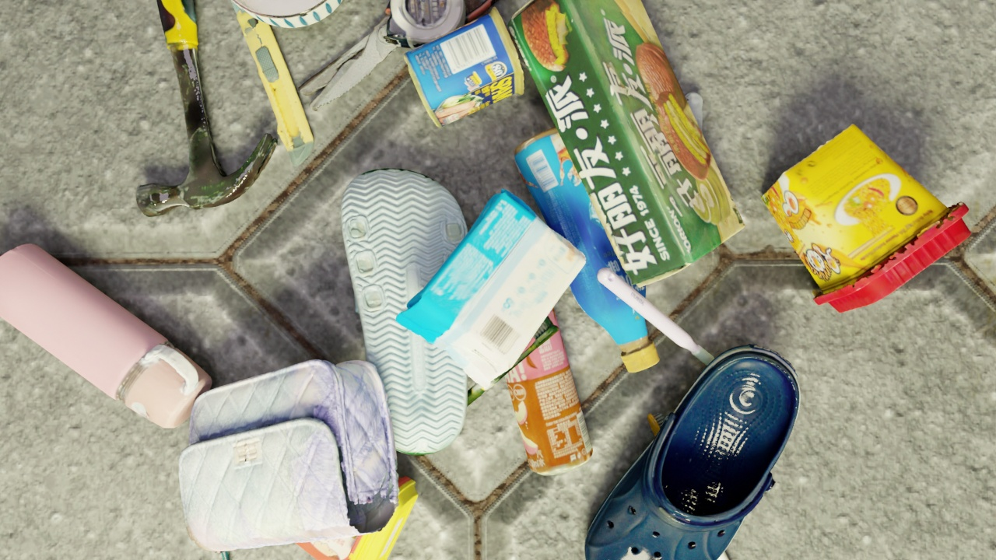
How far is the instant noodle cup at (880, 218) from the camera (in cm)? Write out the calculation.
Edge pixels: (817, 304), (960, 203)
Real span ≈ 14.7 cm
Span in the image = √((960 - 817)² + (304 - 203)²) = 175 px
Focal length ≈ 710 px
Distance = focal length · real span / span in the image = 710 · 14.7 / 175 = 59.6 cm
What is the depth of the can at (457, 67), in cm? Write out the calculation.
Edge pixels: (416, 90), (515, 47)
Real span ≈ 9.0 cm
Span in the image = √((515 - 416)² + (90 - 47)²) = 108 px
Distance = focal length · real span / span in the image = 710 · 9.0 / 108 = 59.2 cm
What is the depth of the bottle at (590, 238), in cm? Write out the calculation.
Edge pixels: (533, 136), (640, 371)
Real span ≈ 22.3 cm
Span in the image = √((640 - 533)² + (371 - 136)²) = 258 px
Distance = focal length · real span / span in the image = 710 · 22.3 / 258 = 61.4 cm
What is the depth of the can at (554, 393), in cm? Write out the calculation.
Edge pixels: (532, 351), (565, 471)
Real span ≈ 10.9 cm
Span in the image = √((565 - 532)² + (471 - 351)²) = 124 px
Distance = focal length · real span / span in the image = 710 · 10.9 / 124 = 62.4 cm
